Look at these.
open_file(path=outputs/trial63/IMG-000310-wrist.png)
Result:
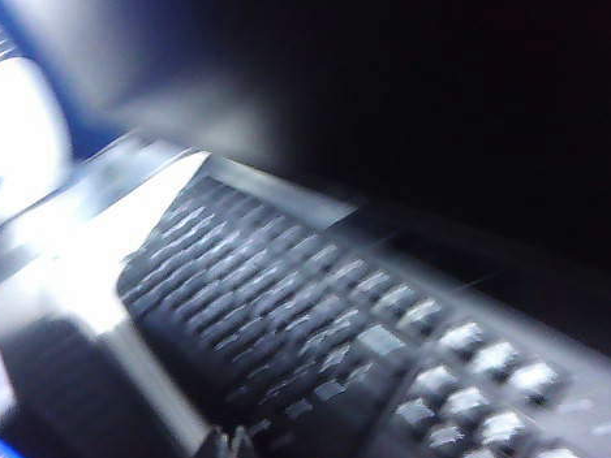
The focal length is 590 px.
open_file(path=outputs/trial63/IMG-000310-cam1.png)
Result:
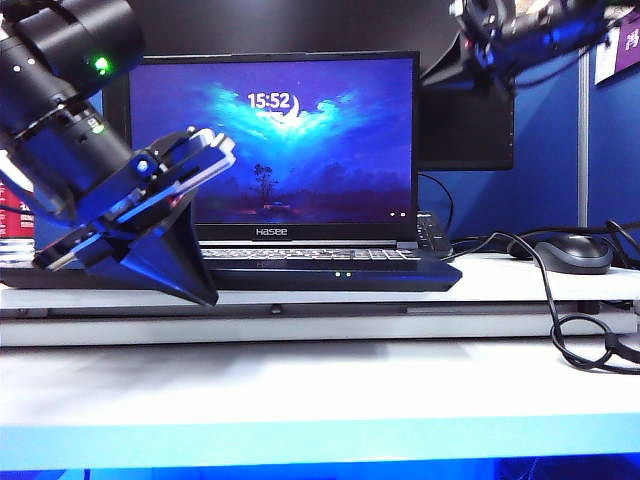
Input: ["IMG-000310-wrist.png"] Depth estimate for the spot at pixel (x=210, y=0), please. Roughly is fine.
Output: ~25 cm.
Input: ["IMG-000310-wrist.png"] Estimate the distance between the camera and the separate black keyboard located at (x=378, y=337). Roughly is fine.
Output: ~33 cm.
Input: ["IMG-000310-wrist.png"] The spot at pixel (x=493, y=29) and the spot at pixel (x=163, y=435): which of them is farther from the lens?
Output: The spot at pixel (x=163, y=435).
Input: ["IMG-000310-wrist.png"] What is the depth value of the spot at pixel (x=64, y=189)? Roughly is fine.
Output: ~70 cm.
